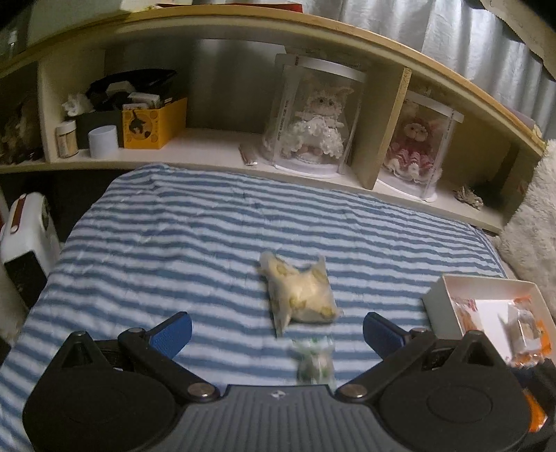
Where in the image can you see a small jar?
(67,138)

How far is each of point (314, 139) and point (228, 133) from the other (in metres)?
0.258

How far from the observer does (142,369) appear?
7.3cm

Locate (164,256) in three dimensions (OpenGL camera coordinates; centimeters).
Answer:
(-12.3, -0.2, -26.5)

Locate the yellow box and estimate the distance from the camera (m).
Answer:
(152, 123), 0.430 m

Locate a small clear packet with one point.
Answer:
(314, 362)

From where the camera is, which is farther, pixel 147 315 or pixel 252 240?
pixel 252 240

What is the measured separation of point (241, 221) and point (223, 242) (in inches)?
1.86

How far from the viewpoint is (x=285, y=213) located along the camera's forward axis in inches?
14.53

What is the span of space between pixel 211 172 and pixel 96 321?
0.300 meters

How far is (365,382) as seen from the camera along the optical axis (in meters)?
0.064

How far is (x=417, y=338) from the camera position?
0.086 meters

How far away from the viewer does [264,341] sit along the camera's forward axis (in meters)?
0.232

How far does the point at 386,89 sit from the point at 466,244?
1.117 feet

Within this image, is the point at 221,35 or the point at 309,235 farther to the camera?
the point at 221,35

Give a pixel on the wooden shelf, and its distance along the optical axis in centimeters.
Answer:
[222, 149], 49.8 centimeters

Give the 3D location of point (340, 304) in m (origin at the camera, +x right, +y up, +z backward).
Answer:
(0.071, -0.056, -0.280)

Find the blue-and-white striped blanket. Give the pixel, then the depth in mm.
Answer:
[195, 243], 287 mm

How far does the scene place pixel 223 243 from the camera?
11.85 inches

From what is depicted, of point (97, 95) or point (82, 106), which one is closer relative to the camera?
point (82, 106)

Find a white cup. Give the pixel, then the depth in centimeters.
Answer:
(103, 140), 40.0 centimeters

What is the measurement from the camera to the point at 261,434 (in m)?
0.046

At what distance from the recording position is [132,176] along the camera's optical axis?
38.4 cm
